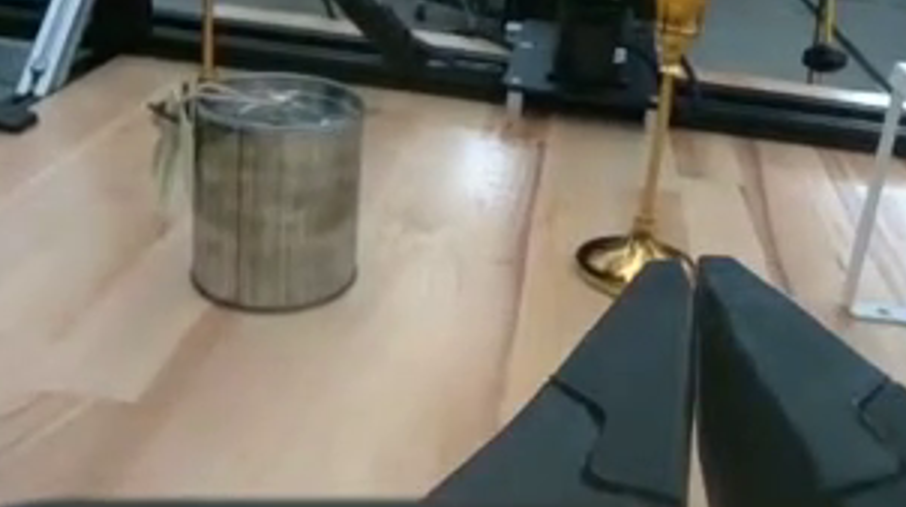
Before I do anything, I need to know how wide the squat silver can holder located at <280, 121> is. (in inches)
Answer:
Probably around 2.8 in.
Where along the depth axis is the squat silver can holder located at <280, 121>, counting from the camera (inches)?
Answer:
Maybe 16.7 in.
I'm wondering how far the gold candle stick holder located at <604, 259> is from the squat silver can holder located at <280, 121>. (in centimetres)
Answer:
approx 18.8 cm
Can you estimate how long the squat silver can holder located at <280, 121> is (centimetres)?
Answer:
About 10.8 cm, I think.
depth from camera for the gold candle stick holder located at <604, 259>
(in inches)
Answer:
That's 20.6 in.
